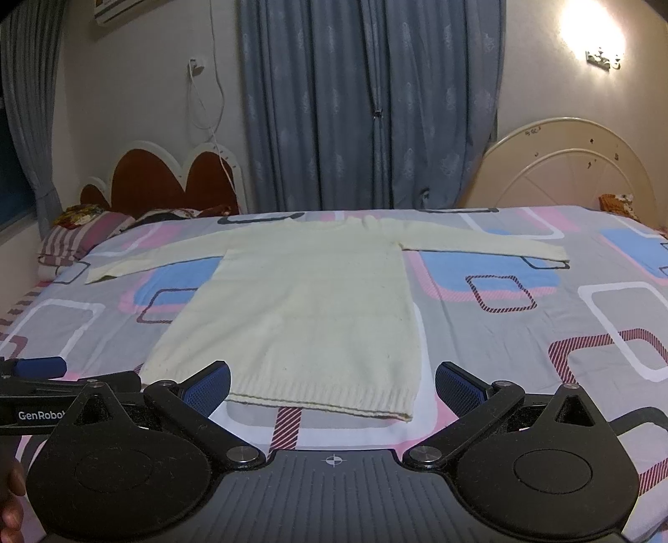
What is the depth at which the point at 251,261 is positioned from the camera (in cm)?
62.5

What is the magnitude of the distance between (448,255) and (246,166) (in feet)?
4.654

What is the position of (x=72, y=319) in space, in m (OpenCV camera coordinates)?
(-0.544, 0.056, 0.469)

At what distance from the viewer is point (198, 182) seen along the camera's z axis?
1644 millimetres

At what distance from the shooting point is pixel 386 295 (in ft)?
1.642

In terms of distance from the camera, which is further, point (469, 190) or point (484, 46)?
point (469, 190)

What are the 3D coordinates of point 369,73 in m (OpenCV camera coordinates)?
(0.172, -1.102, 1.282)

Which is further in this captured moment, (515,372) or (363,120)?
(363,120)

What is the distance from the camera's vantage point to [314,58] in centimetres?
123.3

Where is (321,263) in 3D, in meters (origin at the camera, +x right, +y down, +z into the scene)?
(-0.028, -0.055, 0.597)

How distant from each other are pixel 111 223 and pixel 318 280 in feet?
5.319

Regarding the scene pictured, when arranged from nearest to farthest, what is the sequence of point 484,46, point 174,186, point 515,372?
point 515,372 < point 484,46 < point 174,186

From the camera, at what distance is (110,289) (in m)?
0.556

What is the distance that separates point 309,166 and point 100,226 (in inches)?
49.96

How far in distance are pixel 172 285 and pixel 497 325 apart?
1.973 feet

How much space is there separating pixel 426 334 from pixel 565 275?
1.130 feet

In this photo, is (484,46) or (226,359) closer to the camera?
(226,359)

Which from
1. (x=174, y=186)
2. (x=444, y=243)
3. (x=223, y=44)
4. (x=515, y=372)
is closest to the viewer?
(x=515, y=372)

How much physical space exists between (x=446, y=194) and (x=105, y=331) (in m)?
1.566

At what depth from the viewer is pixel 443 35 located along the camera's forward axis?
1.104 m

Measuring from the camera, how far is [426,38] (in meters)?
1.125

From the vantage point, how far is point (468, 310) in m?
0.453

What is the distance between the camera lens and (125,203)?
68.22 inches
